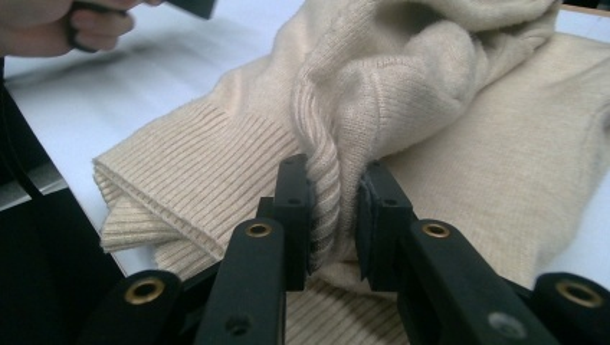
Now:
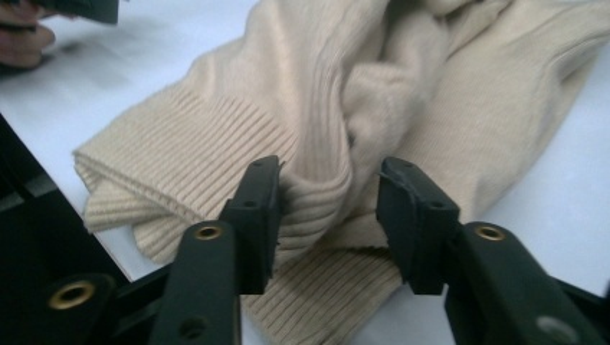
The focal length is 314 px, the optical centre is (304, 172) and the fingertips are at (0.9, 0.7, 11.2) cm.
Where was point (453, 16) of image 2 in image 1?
[489, 44]
